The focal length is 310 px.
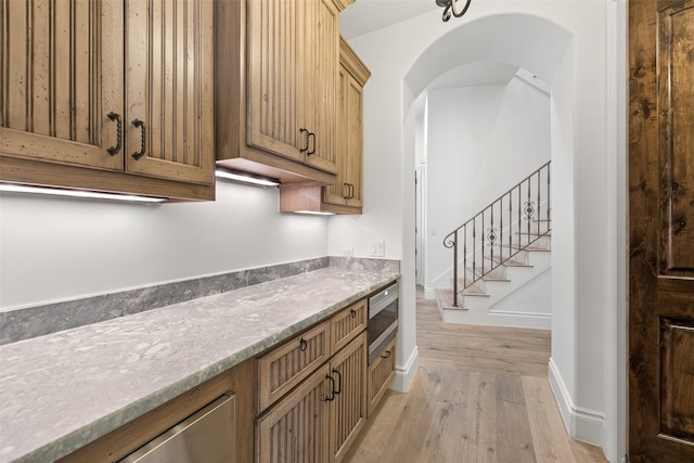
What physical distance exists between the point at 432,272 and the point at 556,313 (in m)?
3.14

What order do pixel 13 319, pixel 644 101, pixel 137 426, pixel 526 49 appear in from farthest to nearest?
pixel 526 49
pixel 644 101
pixel 13 319
pixel 137 426

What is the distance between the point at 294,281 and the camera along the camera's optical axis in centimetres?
206

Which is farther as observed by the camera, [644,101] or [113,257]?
[644,101]

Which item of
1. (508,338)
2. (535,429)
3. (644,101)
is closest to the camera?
(644,101)

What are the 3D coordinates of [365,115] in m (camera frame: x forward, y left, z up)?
(2.67, -0.16, 0.99)

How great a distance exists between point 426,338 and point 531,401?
1422 millimetres

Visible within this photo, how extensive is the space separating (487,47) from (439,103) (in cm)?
313

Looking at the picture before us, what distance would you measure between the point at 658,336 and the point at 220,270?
2.26 m

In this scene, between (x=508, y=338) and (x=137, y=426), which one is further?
(x=508, y=338)

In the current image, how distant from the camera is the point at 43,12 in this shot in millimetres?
759

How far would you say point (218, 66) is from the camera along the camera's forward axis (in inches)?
48.9

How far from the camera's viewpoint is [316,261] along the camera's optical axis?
8.45 ft

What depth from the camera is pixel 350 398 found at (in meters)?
1.69

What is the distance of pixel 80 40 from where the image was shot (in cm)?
82

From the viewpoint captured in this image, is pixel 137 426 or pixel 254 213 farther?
pixel 254 213

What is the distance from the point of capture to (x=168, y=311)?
130 cm

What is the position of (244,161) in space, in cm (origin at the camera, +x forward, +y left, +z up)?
(128, 42, 29)

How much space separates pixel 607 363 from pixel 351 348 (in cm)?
154

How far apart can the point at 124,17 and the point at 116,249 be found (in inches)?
31.2

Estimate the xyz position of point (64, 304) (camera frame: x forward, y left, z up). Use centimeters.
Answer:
(105, 95, -24)

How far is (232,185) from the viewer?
5.84 feet

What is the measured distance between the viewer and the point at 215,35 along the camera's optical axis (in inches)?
49.1
